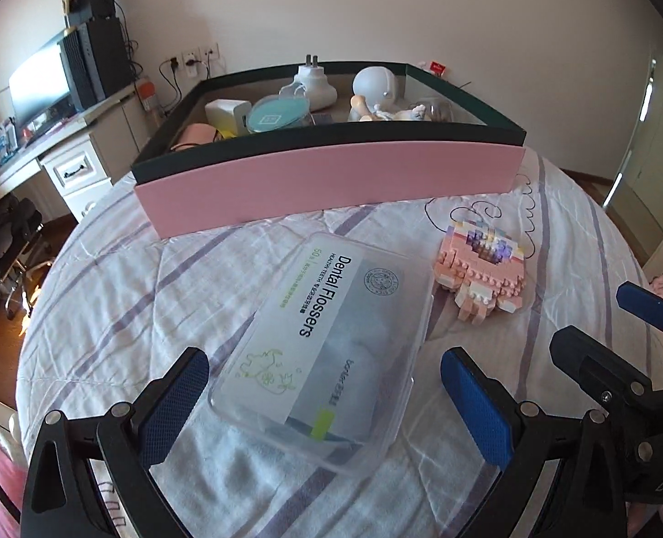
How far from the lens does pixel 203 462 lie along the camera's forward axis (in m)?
0.084

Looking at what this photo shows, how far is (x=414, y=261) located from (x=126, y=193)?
25.4 cm

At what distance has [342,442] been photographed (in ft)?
0.232

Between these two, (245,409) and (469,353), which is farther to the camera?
(469,353)

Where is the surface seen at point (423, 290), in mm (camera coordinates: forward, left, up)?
(107, -36, -9)

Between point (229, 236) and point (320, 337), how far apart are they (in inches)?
4.15

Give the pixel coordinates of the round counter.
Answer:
[115,288]

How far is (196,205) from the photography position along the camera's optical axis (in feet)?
0.517

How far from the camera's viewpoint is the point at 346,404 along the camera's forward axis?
7.8 centimetres

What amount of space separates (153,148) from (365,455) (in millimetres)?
209

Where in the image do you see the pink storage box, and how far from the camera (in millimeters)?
(329, 188), 171 millimeters

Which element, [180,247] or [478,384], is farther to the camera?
[180,247]

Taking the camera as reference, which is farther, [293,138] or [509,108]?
[509,108]

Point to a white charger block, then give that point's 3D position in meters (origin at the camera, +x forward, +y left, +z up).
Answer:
(227, 112), at (0.222, 0.097, 0.148)

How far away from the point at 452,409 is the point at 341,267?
7.7 cm

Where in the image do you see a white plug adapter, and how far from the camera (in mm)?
(313, 83), 264 mm

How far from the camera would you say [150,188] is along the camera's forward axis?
0.140m

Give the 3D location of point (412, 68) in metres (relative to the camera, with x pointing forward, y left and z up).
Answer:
(0.293, -0.110, 0.266)

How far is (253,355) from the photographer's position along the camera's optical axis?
3.36 inches

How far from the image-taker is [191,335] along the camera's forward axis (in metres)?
0.122

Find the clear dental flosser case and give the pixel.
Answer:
(329, 338)

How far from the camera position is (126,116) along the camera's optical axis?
776mm

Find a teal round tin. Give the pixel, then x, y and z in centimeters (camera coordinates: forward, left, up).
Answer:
(277, 115), at (20.9, 4.5, 13.0)
